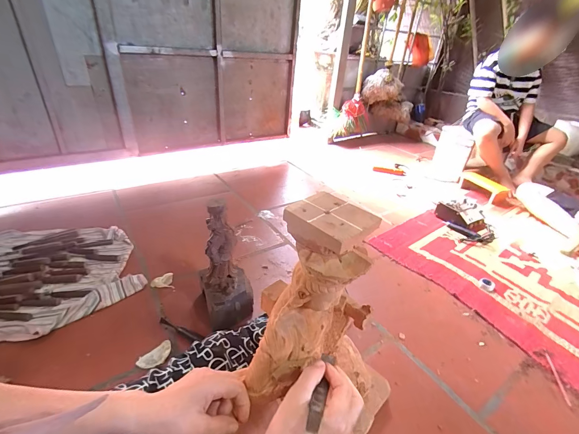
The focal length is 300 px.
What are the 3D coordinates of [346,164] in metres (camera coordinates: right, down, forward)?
(0.402, -0.370, 2.086)

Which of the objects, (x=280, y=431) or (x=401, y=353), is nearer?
(x=280, y=431)

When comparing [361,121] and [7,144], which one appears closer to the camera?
[7,144]

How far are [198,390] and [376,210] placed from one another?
128.2 centimetres

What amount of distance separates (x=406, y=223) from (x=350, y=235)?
1.18m

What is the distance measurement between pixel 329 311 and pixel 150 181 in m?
1.49

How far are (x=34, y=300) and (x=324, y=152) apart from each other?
6.319ft

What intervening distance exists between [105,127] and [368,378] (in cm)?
157.7

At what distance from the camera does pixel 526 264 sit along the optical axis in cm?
119.2

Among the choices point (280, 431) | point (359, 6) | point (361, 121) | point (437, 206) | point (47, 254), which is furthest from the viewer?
point (361, 121)

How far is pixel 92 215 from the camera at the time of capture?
4.265 ft

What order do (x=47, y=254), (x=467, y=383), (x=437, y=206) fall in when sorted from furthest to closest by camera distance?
(x=437, y=206) > (x=47, y=254) > (x=467, y=383)

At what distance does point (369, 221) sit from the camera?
34.1 cm

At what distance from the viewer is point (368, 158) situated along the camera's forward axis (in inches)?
85.33

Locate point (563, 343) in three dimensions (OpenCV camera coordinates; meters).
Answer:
(0.807, 0.372, 0.872)

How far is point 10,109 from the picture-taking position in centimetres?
125.7

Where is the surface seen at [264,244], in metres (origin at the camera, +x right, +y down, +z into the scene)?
(-0.101, 0.108, 1.185)

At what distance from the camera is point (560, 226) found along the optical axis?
1379mm

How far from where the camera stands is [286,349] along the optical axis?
0.39 meters

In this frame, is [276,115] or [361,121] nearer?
[276,115]

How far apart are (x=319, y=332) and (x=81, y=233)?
3.582 feet

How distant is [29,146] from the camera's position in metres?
1.34

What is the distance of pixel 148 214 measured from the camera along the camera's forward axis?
1.36 metres
